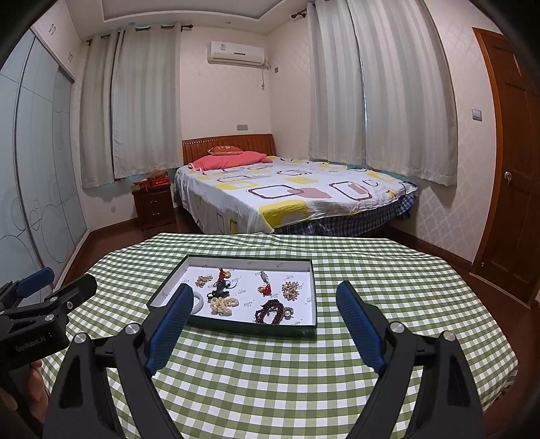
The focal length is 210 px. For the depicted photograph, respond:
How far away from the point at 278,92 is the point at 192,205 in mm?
2154

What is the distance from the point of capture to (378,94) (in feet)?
4.28

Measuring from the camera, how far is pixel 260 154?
8.017 feet

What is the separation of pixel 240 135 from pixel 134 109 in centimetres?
152.2

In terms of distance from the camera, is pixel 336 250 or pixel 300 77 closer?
pixel 336 250

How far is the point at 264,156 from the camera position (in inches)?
95.93

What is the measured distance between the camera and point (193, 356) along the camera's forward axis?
28.8 cm

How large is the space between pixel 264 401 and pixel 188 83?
3.06m

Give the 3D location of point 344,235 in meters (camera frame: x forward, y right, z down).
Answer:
(1.035, 0.431, 0.023)

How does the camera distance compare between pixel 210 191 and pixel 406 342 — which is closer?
pixel 406 342

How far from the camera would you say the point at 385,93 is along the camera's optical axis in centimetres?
123.8

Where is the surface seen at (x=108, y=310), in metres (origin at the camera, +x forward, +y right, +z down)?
(0.365, -0.371, 0.189)

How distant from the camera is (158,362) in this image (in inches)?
2.55

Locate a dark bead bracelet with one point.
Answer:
[270, 311]

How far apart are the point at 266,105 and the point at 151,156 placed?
1849mm

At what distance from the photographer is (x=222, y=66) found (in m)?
2.20

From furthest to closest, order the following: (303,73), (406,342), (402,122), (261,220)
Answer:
(303,73), (402,122), (261,220), (406,342)

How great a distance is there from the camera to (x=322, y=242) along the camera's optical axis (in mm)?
677
